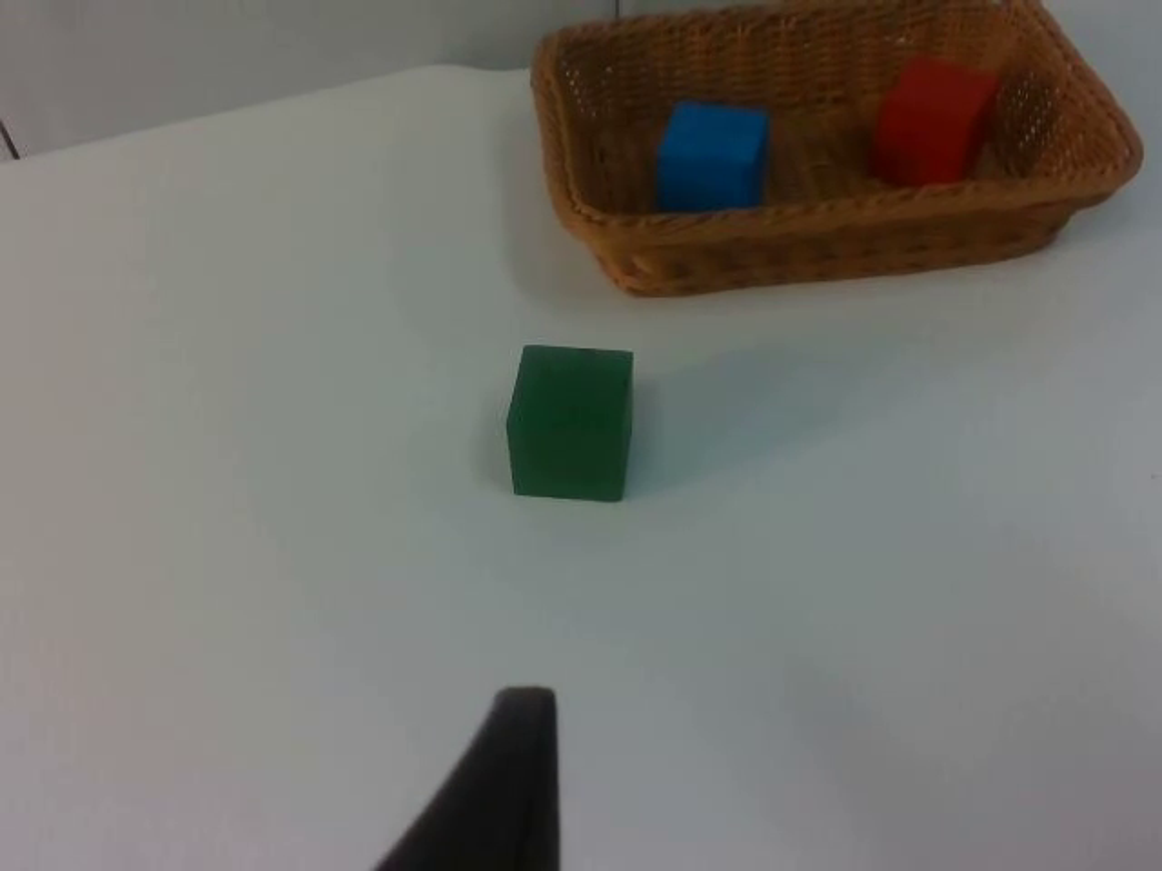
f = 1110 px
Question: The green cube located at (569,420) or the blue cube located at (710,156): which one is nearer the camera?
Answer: The green cube.

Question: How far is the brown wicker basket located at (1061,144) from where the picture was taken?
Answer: 59.5 cm.

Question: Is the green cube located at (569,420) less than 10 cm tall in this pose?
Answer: Yes.

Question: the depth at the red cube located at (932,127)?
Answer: 58.5 cm.

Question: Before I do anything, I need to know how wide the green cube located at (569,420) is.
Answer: 5.2 cm.

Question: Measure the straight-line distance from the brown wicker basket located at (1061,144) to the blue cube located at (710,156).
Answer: 19.2 cm.

